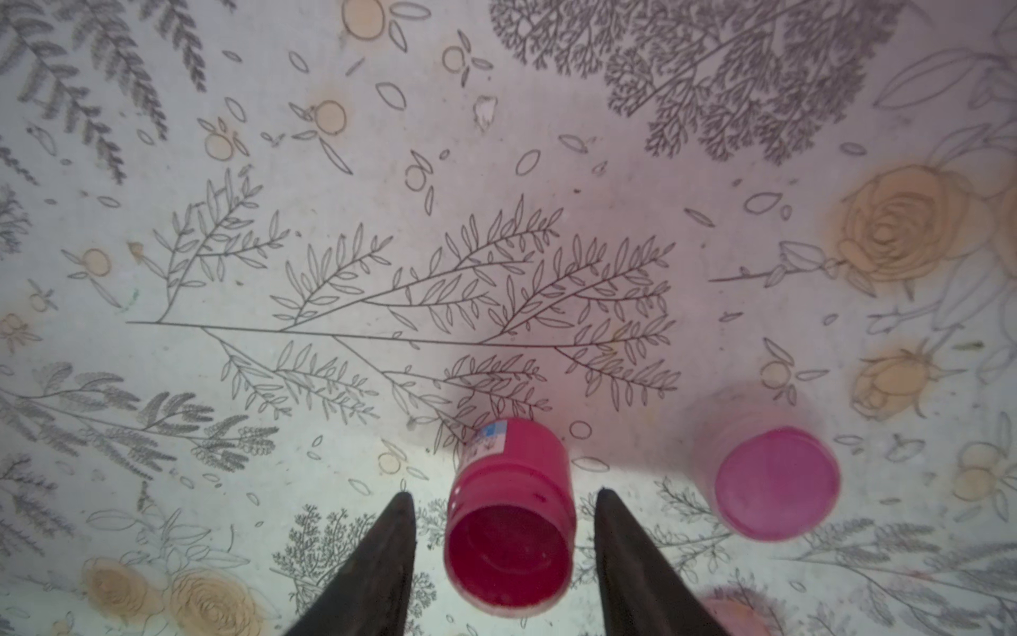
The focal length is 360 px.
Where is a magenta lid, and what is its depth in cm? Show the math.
Position in the image: (778, 475)
Endpoints: (758, 435), (796, 536)
Size in the image = √((796 - 758)² + (536 - 435)²) = 108 px
Real size ≈ 2.9 cm
Depth = focal length × real size / size in the image = 360 × 2.9 / 108 = 9.7 cm
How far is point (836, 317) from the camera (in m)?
0.096
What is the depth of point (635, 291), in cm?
10.0
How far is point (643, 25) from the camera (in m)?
0.084
